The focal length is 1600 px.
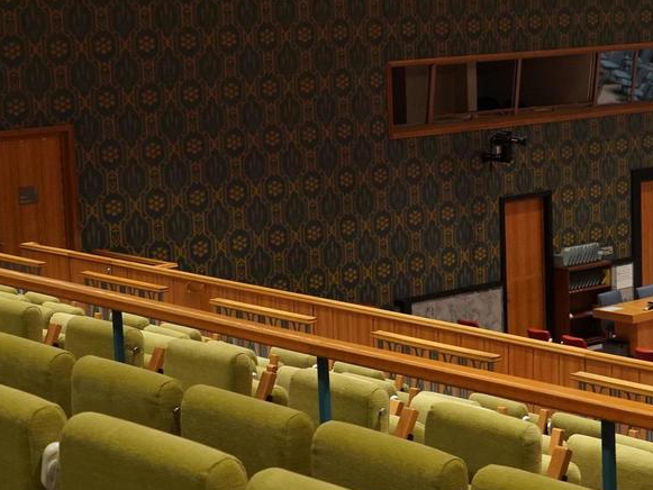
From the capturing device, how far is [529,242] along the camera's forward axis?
17205 mm

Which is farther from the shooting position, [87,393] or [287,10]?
[287,10]

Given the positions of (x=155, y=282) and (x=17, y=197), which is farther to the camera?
(x=17, y=197)

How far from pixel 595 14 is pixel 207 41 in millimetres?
4901

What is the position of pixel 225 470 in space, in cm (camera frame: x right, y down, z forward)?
(-21, 46, 332)

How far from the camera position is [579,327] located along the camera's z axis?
17260 mm

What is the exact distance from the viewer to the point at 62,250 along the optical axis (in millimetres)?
12700

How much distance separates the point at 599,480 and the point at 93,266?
7.20 meters

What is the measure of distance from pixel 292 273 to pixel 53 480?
1159 cm

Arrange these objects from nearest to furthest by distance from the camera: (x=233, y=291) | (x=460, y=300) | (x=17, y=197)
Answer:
1. (x=233, y=291)
2. (x=17, y=197)
3. (x=460, y=300)

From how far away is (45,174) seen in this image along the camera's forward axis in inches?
549

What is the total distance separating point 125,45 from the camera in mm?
14197

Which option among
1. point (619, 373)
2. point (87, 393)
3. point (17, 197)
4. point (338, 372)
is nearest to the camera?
point (87, 393)

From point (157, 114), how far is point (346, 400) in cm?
881

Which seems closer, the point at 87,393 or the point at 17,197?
the point at 87,393

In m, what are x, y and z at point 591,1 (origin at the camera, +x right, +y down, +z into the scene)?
(2.91, -2.67, 17.36)

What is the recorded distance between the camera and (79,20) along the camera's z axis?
13.9 metres

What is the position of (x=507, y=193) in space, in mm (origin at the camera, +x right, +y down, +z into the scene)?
(1920, -544, 16857)

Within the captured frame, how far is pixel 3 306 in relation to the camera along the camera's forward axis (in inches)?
260

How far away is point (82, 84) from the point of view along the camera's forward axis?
552 inches

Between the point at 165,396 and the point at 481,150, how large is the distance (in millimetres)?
12536

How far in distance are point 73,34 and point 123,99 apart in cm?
73

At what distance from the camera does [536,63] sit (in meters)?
17.3
